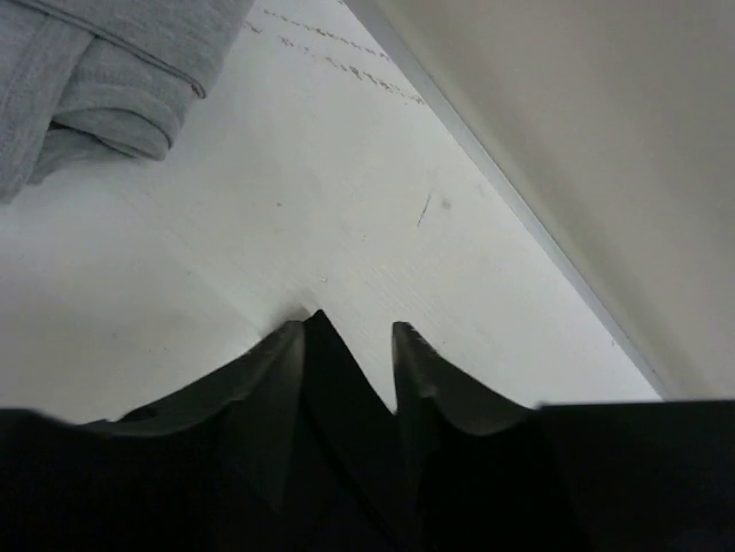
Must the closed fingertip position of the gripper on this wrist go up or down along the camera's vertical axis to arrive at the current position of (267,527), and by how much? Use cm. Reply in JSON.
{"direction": "down", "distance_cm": 3.8}

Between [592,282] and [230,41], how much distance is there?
33.1 centimetres

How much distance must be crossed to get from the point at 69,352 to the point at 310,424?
11.3cm

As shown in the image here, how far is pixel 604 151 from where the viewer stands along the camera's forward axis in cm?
29.6

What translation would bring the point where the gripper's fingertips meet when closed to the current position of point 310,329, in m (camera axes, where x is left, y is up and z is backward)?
(0.021, -0.008, -0.088)

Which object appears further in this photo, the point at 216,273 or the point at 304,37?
the point at 304,37

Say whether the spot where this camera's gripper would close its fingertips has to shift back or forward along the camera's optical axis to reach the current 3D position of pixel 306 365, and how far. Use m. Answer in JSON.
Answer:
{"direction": "forward", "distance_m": 0.080}

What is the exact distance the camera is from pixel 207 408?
0.255 feet

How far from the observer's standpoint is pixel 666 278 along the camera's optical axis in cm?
34.9

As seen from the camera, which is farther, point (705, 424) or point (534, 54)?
point (534, 54)

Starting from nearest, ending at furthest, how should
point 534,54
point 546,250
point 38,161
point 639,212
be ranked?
point 38,161
point 534,54
point 639,212
point 546,250

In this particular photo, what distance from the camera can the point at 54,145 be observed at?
17.7 cm

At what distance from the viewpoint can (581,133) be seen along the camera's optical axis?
29.5 cm

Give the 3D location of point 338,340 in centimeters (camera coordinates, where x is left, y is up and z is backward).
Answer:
(1.1, -3.2, -24.5)

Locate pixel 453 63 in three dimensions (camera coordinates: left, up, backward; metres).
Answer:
(-0.064, 0.149, -0.303)

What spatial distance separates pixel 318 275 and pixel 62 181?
0.408 feet

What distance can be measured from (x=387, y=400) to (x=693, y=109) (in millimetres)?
237

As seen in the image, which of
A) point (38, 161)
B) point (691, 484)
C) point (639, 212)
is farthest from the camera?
point (639, 212)

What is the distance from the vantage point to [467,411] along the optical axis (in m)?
0.073

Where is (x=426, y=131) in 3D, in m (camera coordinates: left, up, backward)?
(-0.046, 0.101, -0.300)

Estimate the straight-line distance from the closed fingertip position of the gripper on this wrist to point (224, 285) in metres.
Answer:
0.092

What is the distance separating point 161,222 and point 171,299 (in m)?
0.036

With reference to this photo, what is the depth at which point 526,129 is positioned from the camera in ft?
1.033

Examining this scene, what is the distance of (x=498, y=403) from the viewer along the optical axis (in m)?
0.079

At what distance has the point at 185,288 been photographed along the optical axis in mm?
207

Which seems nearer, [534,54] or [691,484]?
[691,484]

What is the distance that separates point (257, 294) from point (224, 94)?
0.340ft
